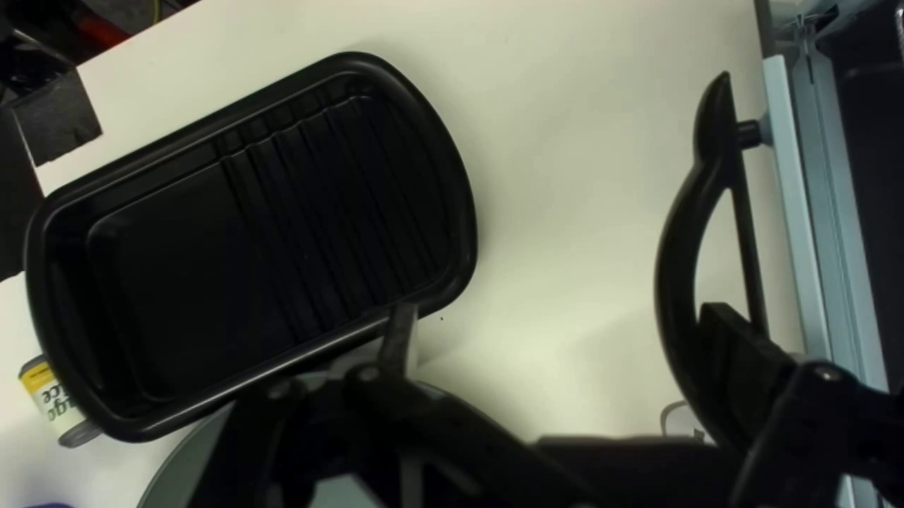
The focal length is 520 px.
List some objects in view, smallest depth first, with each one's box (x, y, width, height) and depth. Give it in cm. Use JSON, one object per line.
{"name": "gray plate", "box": [138, 372, 189, 136], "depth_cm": 28.1}
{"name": "mango juice can", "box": [18, 355, 83, 93], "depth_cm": 29.3}

